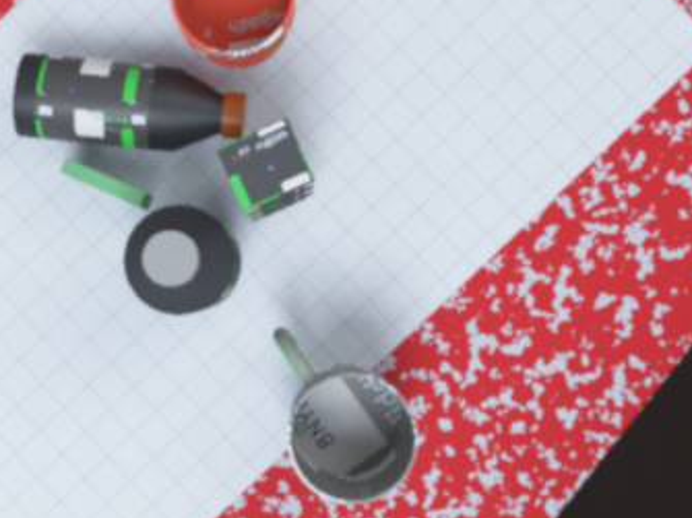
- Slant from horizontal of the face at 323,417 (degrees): 0
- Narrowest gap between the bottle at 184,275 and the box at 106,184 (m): 0.014
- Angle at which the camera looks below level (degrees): 88
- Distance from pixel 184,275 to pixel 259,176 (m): 0.068
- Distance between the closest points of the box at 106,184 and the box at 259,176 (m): 0.053
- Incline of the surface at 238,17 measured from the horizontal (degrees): 0
